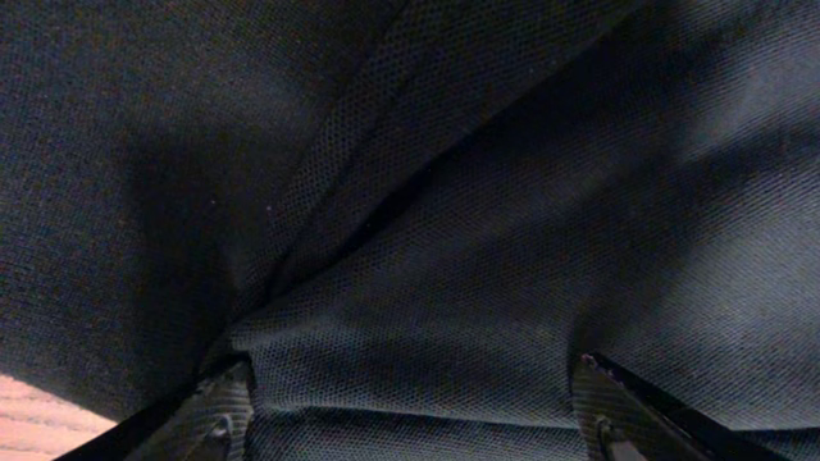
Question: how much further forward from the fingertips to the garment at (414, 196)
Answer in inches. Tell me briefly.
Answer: 0.7 inches along the approach axis.

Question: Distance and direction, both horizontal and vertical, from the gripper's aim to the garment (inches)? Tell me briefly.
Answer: Shift it 0.0 inches to the right and 1.5 inches up.

